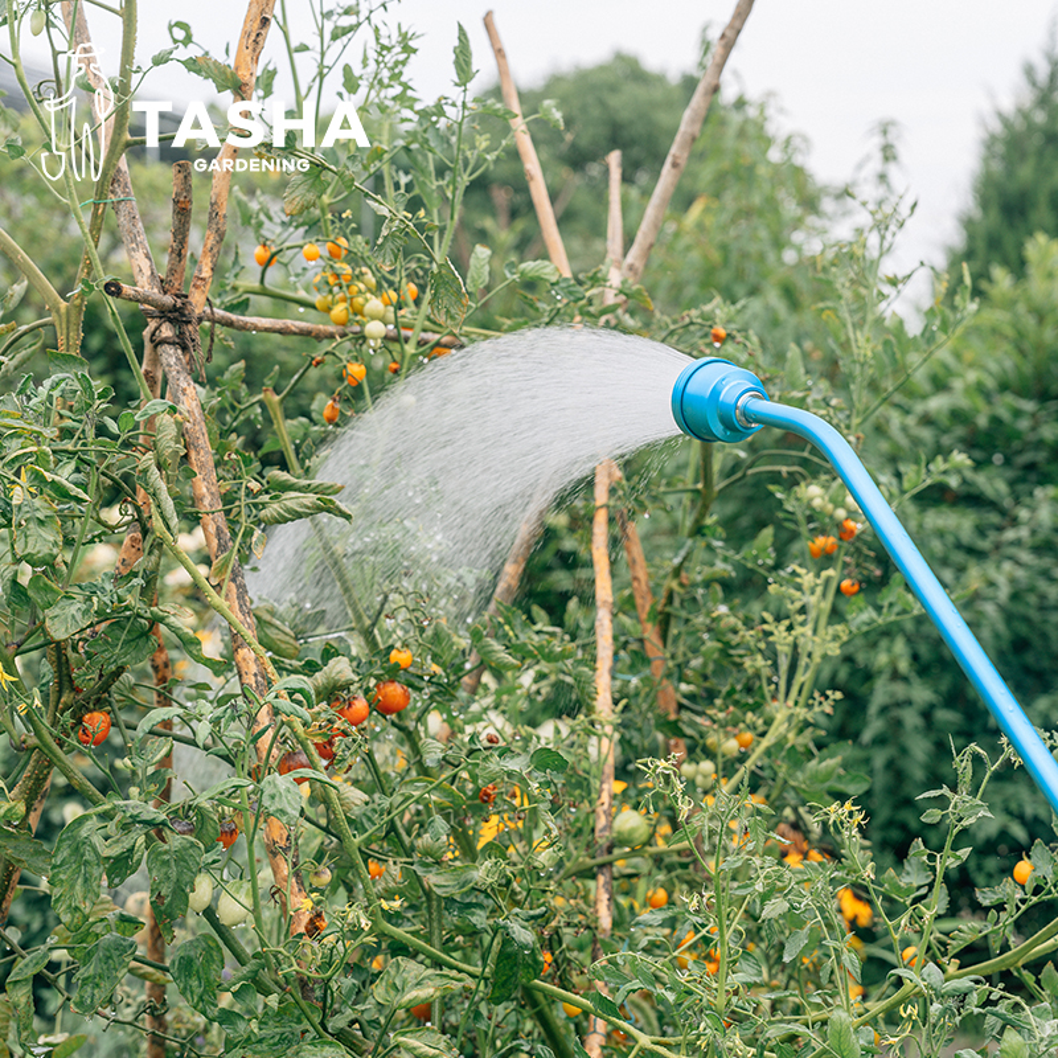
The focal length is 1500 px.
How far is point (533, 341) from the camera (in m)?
1.462
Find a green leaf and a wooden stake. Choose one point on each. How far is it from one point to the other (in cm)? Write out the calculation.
Green leaf: pixel (77, 872), depth ≈ 98.7 cm
Wooden stake: pixel (528, 156), depth ≈ 171.0 cm
Difference in the image plane ≈ 71.7 cm
Depth difference = 171.0 − 98.7 = 72.3 cm
Distance = √(difference in the image plane² + depth difference²) = √(71.7² + 72.3²) = 101.8 cm
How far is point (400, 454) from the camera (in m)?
1.413
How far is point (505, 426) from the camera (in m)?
1.403
